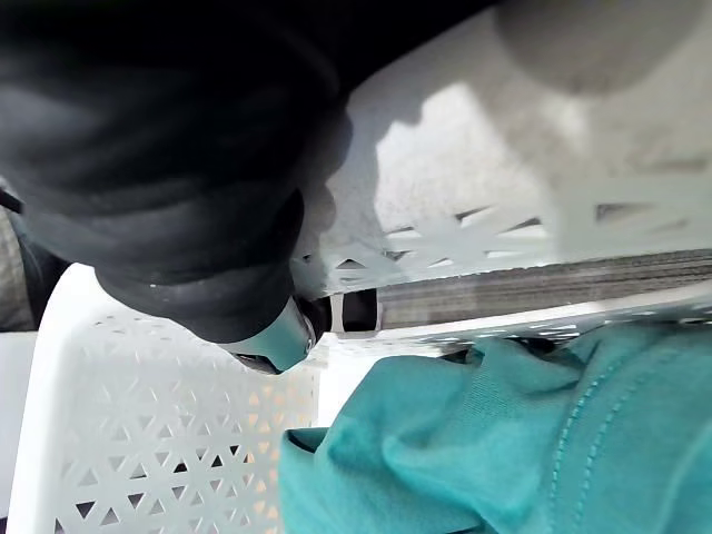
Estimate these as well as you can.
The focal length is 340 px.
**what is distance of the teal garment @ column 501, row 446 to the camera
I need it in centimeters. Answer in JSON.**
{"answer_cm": 10.7}

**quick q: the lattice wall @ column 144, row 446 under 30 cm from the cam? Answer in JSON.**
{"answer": true}

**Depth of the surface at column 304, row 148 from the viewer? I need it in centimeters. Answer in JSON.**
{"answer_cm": 6.2}

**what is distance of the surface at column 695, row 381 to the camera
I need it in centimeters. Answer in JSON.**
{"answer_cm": 8.5}

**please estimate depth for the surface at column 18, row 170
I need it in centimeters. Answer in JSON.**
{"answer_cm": 5.3}

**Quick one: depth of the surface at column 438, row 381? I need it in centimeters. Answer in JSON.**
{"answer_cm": 13.4}

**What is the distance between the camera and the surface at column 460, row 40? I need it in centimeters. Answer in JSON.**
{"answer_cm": 5.4}

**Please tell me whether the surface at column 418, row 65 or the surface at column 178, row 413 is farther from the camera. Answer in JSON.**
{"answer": "surface at column 178, row 413"}

